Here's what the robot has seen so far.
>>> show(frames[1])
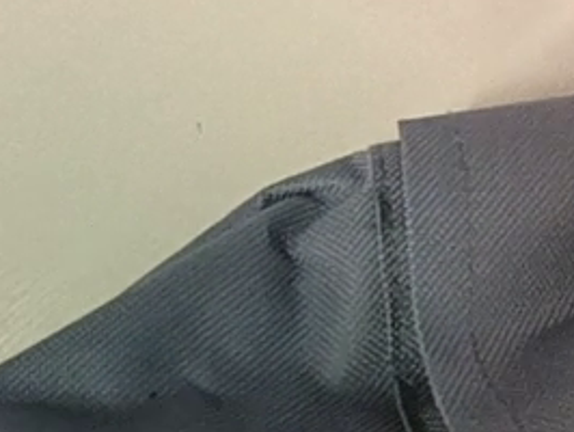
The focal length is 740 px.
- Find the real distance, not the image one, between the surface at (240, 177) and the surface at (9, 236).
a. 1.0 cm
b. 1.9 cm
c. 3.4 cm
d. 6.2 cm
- d.
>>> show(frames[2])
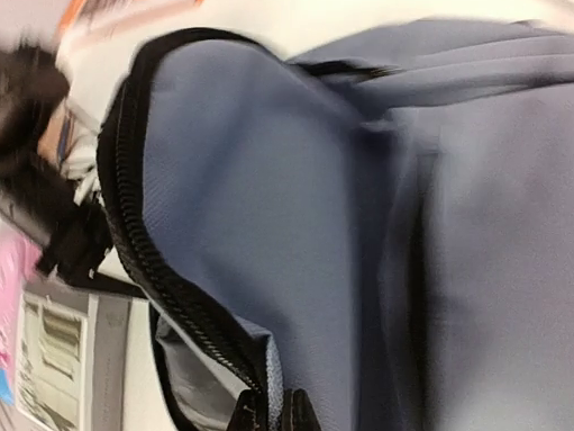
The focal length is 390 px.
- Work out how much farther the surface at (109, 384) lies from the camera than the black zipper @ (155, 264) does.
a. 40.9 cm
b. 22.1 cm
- b.
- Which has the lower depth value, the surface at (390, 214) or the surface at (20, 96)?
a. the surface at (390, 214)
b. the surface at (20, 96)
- b.
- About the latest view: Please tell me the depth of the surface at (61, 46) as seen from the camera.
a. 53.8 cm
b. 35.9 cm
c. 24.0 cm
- a.
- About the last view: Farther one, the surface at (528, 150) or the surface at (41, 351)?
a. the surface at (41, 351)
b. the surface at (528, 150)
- a.
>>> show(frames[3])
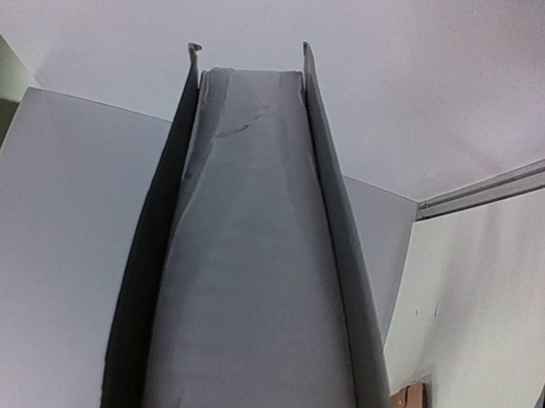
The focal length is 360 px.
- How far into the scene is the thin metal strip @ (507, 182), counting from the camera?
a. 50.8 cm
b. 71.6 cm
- a.
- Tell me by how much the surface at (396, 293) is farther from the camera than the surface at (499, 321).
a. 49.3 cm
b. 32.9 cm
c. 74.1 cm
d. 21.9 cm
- b.
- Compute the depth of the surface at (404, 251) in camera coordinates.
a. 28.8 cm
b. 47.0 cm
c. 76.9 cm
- c.
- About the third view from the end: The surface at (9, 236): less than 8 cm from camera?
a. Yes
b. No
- b.
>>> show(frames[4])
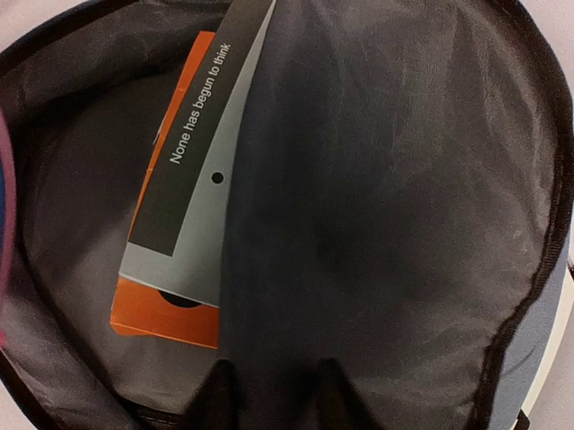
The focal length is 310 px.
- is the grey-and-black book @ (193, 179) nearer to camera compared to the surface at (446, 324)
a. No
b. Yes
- b.
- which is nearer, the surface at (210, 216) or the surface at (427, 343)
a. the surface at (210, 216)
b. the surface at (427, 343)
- a.
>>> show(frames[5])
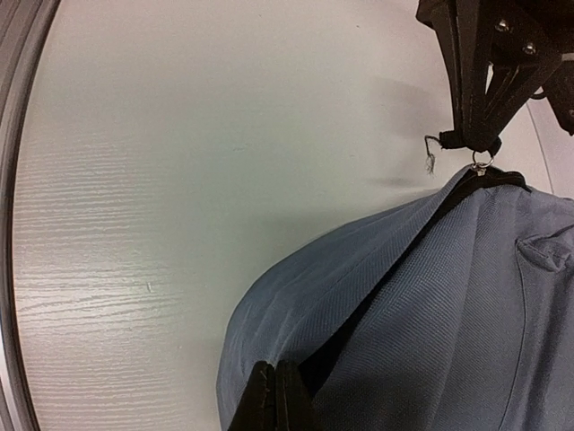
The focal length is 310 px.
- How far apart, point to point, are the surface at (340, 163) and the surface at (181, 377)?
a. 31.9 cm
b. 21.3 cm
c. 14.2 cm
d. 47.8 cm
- b.
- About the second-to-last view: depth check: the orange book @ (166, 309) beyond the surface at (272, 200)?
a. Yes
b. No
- a.
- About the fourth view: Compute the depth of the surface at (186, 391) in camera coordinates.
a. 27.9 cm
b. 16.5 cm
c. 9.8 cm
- b.
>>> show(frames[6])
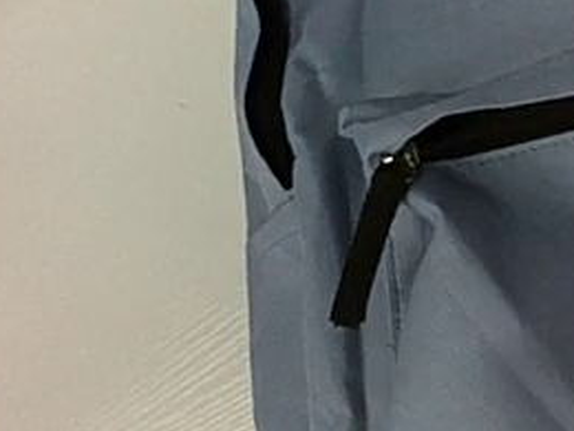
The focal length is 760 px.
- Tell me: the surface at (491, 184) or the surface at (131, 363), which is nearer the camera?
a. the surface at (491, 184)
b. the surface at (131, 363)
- a.
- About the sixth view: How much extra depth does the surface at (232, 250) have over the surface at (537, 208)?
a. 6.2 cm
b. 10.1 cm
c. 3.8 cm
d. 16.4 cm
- d.
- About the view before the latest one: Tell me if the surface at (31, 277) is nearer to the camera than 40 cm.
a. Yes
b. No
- a.
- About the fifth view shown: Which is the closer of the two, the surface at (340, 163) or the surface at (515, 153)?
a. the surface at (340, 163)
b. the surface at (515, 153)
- a.
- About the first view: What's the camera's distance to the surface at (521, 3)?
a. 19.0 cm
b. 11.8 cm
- a.
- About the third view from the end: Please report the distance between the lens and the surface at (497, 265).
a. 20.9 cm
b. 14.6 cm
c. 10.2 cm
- b.
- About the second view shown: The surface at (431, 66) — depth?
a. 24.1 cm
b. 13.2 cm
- a.
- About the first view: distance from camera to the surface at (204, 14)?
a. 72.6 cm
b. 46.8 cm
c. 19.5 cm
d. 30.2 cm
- c.
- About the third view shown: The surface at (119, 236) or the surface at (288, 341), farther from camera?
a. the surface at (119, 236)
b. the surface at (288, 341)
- a.
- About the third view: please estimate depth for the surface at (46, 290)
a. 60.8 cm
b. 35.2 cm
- a.
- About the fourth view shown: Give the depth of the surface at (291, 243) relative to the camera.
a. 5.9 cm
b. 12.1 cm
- b.
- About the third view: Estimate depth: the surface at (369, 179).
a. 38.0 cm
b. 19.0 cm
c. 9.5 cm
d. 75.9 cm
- d.
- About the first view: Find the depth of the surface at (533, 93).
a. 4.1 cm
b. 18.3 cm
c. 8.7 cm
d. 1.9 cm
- b.
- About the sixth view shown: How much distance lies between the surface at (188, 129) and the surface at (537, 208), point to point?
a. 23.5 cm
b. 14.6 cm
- a.
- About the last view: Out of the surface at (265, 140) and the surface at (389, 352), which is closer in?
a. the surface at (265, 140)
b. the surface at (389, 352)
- b.
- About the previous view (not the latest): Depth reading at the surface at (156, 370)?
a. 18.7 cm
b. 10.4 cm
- a.
